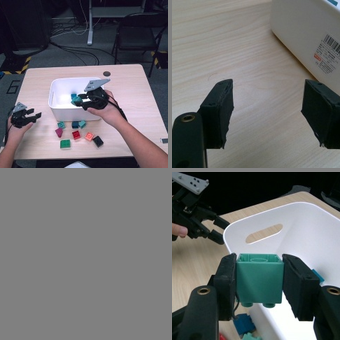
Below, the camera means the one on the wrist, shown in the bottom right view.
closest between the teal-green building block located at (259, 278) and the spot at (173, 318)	spot at (173, 318)
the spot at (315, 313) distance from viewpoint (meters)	0.074
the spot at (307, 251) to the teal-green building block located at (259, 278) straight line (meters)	0.265
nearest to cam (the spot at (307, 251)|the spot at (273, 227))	spot at (307, 251)
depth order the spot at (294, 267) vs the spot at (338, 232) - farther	spot at (338, 232)
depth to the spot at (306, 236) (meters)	0.321
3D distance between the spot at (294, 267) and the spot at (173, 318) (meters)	0.064
